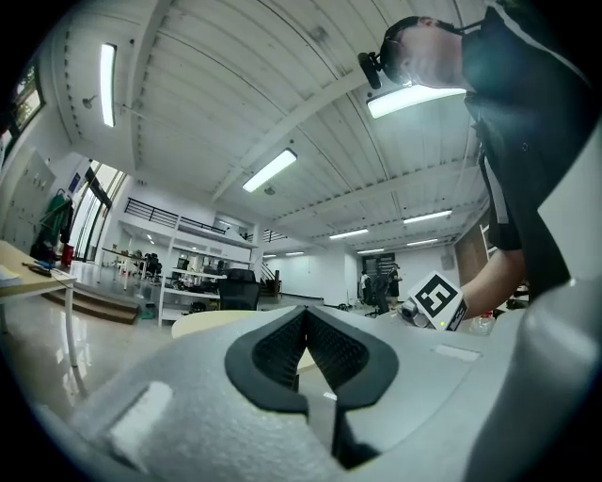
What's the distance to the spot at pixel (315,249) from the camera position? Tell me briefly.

Looks like 18.8 feet.

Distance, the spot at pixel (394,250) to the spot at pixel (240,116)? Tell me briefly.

21.6 feet or so.

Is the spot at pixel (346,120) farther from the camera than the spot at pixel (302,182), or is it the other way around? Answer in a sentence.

The spot at pixel (302,182) is farther.

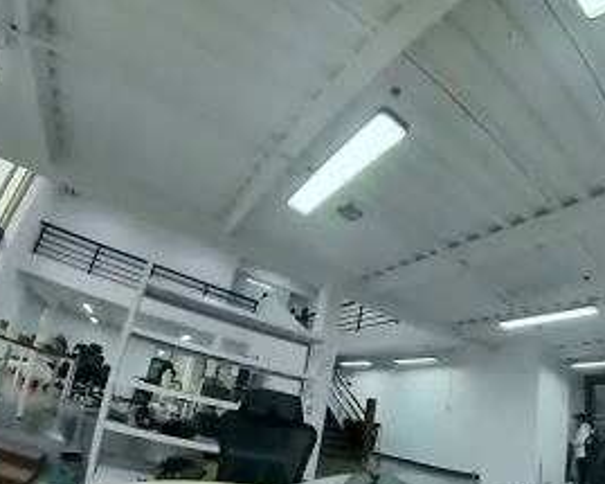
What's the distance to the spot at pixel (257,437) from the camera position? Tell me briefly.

Looks like 5.0 feet.

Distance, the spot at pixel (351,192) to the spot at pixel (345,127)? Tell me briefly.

2.3 feet or so.

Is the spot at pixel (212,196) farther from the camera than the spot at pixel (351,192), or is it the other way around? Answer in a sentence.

The spot at pixel (212,196) is farther.

